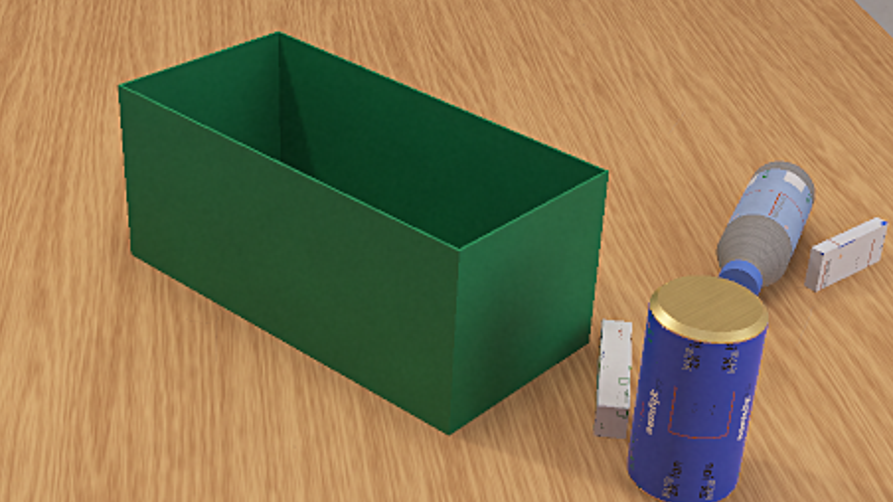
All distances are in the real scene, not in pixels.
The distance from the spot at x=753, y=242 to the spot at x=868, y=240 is 10.9 centimeters.
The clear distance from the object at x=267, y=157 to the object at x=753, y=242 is 9.8 centimeters.
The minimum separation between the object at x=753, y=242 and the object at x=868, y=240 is 1.3 centimeters.
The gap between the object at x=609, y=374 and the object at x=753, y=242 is 8.1 centimeters.
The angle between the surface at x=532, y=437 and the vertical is 90°.
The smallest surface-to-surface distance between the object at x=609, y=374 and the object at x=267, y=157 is 0.9 centimeters.
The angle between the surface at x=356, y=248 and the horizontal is 90°.
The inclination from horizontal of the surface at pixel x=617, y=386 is 0°.
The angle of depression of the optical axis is 30°.
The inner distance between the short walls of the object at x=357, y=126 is 29.3 centimeters.
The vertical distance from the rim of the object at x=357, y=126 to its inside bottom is 12.7 centimeters.
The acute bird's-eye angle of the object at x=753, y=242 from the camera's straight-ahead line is 21°.
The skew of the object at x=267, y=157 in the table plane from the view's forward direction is 50°.
